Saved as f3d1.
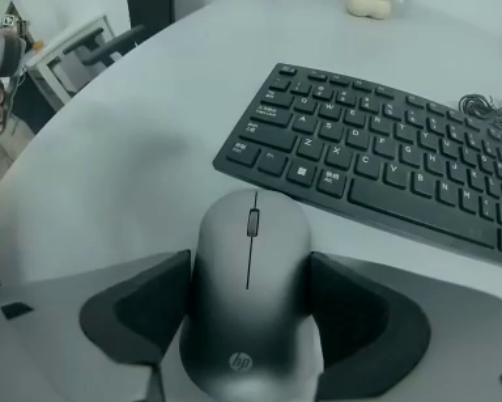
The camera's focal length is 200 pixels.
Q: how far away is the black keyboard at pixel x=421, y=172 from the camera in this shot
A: 10.7 centimetres
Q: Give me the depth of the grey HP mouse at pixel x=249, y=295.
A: 8.8 centimetres
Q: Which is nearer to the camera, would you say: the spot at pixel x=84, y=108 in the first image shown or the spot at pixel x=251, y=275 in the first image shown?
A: the spot at pixel x=251, y=275 in the first image shown
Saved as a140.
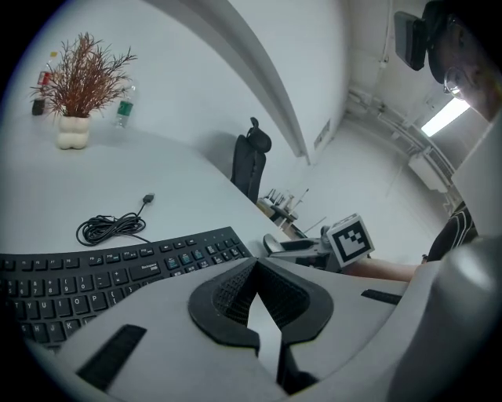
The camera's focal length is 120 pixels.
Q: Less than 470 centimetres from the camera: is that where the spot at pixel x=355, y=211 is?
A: yes
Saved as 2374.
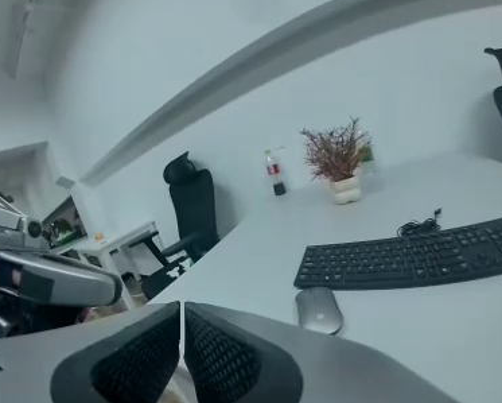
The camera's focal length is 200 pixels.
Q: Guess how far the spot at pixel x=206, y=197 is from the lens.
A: 120.0 centimetres
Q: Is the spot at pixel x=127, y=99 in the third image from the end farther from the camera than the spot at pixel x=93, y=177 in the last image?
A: no
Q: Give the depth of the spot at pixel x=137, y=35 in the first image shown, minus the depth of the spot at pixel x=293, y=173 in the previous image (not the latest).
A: -196.6 centimetres
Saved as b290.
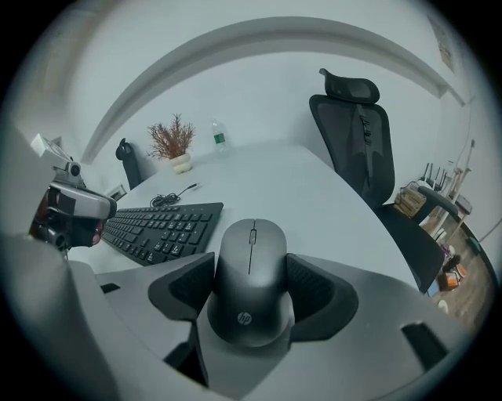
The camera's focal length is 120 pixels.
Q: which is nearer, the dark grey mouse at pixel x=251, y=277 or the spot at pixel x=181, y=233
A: the dark grey mouse at pixel x=251, y=277
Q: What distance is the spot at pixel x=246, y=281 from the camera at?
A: 7.5 centimetres
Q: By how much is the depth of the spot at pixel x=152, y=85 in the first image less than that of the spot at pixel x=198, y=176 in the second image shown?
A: 19.4 centimetres
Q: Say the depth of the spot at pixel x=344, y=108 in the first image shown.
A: 13.3 centimetres
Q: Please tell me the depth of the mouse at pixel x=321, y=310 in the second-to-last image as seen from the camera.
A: 28.0 centimetres
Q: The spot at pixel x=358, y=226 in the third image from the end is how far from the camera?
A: 14.8 centimetres
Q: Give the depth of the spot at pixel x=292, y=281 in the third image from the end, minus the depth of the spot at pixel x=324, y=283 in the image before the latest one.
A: -28.2 centimetres
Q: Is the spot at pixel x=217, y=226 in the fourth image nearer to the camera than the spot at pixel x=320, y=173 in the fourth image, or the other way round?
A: the spot at pixel x=217, y=226 in the fourth image
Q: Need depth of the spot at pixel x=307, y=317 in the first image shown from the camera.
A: 9.6 centimetres
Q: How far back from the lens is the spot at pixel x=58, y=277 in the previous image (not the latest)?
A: 9.4 centimetres
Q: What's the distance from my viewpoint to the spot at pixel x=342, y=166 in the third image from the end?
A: 226.6 centimetres
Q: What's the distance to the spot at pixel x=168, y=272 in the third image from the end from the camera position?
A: 10.7 centimetres
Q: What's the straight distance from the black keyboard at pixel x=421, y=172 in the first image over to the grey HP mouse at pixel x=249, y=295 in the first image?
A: 12.8 centimetres
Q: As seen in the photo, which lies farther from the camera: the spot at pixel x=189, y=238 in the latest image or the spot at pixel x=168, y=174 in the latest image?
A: the spot at pixel x=168, y=174 in the latest image
